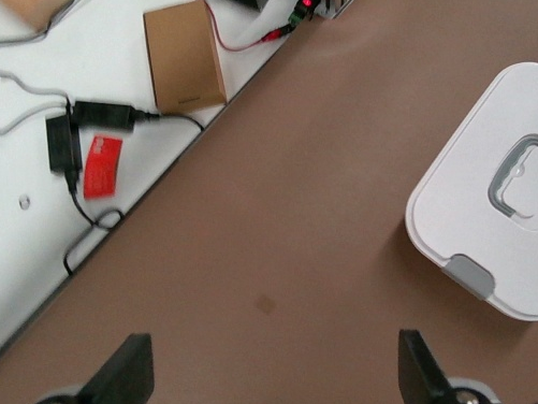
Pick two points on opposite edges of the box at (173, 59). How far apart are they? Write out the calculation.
True span ≈ 12.0 cm
Edge pixels: (150, 64), (216, 51)
Apparent span = √((216 − 150)² + (64 − 51)²) = 67 px
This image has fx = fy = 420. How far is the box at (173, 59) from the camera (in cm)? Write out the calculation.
Depth = focal length × true span ÷ apparent span = 420 × 12.0 ÷ 67 = 75.2 cm
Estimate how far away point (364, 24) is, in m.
0.788
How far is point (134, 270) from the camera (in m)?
0.706
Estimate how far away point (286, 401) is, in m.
0.646
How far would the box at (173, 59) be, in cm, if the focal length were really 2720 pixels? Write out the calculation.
Depth = focal length × true span ÷ apparent span = 2720 × 12.0 ÷ 67 = 487.2 cm
